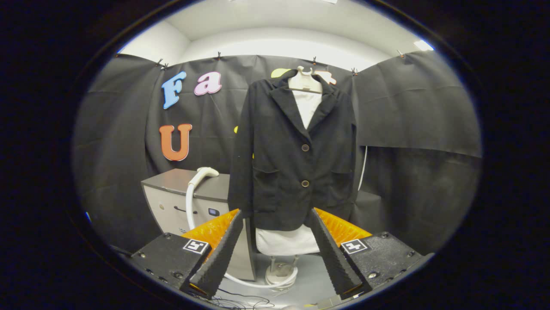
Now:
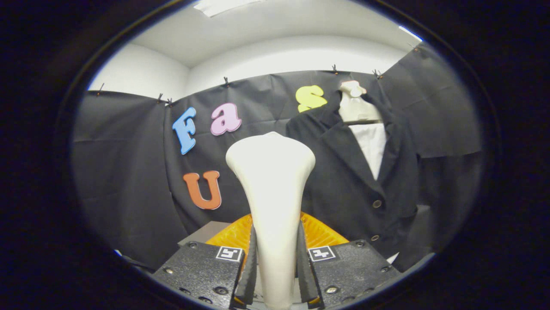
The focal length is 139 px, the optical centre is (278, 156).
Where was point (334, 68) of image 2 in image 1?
[314, 59]
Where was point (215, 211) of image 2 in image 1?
[180, 162]
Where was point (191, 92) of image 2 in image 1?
[187, 60]
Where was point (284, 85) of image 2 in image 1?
[265, 65]
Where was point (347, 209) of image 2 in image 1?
[277, 141]
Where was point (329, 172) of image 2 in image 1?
[268, 114]
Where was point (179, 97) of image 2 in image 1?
[175, 63]
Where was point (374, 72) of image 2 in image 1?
[353, 70]
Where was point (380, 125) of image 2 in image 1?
[319, 94]
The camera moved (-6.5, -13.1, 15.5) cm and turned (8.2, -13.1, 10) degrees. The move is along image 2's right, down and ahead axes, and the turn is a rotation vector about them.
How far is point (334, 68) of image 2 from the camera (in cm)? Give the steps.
Match in image 1: (314, 59)
Lens distortion: too large to triangulate
Depth by eye: about 75.7 cm
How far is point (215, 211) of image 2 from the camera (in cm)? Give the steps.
Match in image 1: (180, 162)
Lens distortion: too large to triangulate
Depth by eye: about 75.9 cm
